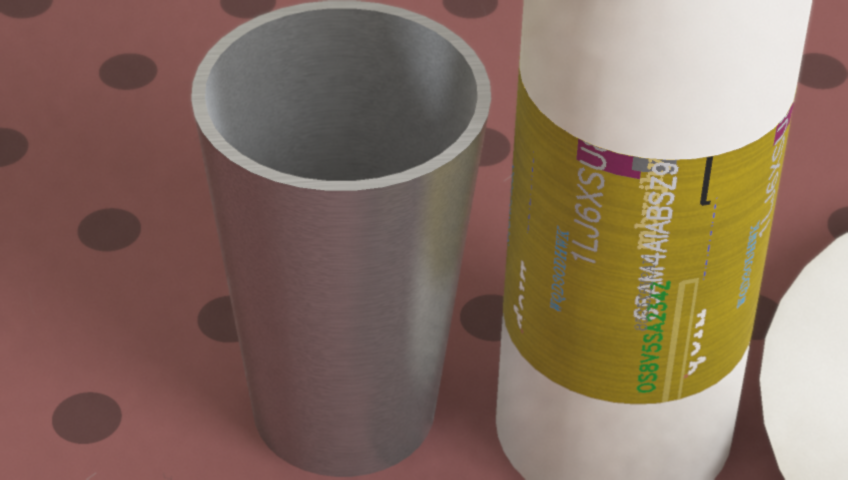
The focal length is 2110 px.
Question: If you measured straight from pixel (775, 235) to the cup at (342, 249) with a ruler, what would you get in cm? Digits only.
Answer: 17.5

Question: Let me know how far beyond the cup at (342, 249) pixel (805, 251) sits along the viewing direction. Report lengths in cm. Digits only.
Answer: 12.7

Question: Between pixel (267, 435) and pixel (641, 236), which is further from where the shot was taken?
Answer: pixel (267, 435)

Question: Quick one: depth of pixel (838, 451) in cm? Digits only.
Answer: 51.4

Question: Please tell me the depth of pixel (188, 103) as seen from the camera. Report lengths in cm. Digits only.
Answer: 62.5

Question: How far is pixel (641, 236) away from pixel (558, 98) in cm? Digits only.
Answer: 3.6

